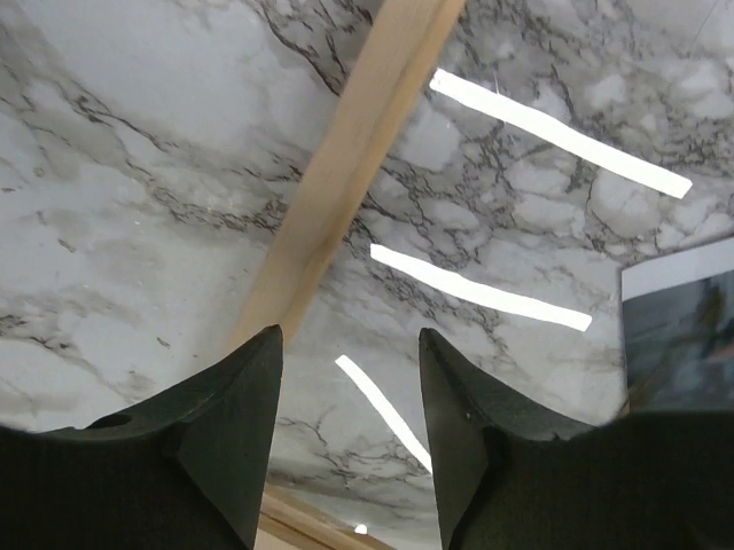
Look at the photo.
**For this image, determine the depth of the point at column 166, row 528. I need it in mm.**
67

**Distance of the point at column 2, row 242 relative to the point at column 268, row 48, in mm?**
124

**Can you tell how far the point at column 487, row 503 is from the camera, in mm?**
66

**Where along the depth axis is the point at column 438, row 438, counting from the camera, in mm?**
110

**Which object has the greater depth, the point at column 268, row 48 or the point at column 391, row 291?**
point at column 391, row 291

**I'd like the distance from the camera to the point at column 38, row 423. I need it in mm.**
208

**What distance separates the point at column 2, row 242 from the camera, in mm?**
168

